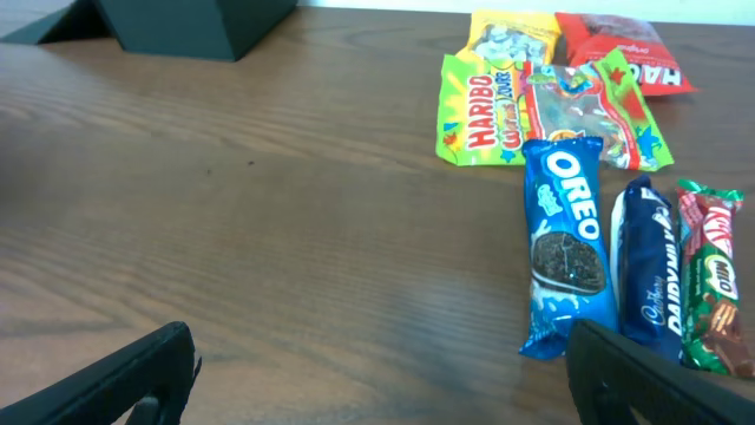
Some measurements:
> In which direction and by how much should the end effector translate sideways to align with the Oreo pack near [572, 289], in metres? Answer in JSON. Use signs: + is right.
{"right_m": 0.102}
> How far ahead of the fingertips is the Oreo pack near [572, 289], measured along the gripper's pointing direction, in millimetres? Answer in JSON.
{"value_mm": 90}
